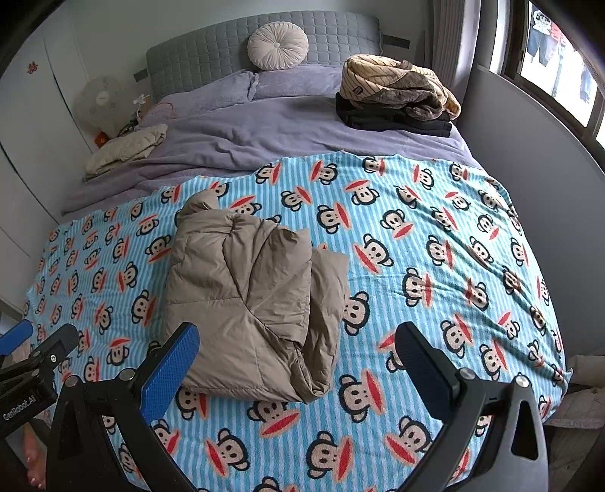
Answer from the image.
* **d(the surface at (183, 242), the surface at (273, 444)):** 0.35 m
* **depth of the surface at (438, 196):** 0.53 m
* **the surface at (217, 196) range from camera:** 0.52 m
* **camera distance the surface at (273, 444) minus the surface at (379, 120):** -0.42 m
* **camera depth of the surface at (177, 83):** 1.09 m
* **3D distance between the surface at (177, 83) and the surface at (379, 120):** 1.38 m
